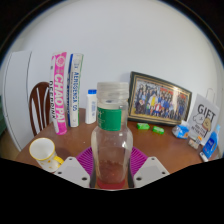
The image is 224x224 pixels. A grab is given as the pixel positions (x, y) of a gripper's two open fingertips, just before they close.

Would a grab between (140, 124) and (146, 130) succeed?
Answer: Yes

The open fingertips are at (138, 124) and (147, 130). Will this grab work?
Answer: Yes

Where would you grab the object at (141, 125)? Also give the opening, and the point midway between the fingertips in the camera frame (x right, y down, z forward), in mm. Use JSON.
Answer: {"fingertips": [[136, 123], [141, 131]], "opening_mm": 87, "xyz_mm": [170, 102, 544]}

